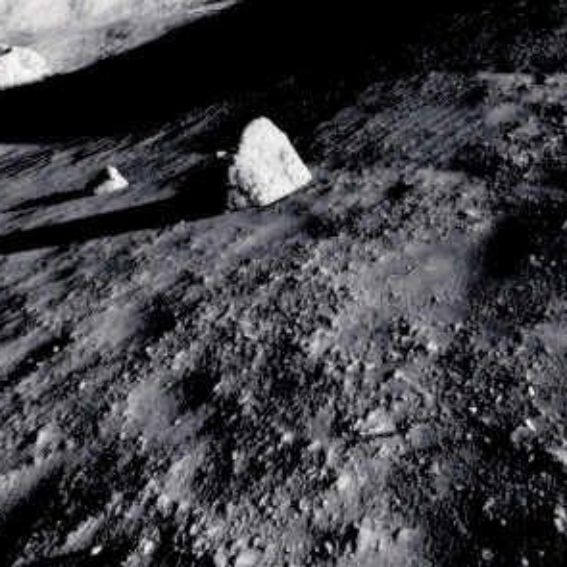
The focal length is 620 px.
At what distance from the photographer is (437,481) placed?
294 centimetres

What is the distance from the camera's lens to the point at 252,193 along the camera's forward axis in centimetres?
838

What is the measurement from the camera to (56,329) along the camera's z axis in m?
6.14

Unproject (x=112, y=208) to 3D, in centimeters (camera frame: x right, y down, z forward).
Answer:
(-285, -132, 1090)

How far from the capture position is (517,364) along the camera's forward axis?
11.4 feet

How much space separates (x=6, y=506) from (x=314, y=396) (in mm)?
1824

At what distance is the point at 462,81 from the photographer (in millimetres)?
11099

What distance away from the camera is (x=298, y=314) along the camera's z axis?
4.93 metres

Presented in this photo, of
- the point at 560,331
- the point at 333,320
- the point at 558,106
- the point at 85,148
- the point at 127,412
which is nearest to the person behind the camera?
the point at 560,331

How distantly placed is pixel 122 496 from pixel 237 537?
84 centimetres

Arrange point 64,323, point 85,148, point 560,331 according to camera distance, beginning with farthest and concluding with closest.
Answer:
point 85,148 > point 64,323 > point 560,331

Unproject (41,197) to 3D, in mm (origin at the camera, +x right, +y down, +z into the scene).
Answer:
(-5218, -1954, 14207)

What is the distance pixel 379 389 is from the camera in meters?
3.74

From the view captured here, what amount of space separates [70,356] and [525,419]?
3.83m

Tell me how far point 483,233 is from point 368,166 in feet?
12.3

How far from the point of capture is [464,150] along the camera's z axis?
7.86 m

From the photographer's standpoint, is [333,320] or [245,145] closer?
[333,320]

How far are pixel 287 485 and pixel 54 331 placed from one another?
362 centimetres

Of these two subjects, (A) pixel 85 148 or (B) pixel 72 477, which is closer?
(B) pixel 72 477

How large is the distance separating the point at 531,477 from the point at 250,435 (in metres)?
1.63

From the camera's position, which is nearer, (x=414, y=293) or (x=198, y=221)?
(x=414, y=293)

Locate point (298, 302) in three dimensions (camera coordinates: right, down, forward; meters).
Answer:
(0.15, 0.15, 5.12)

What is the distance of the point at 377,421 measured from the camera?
3.47 m
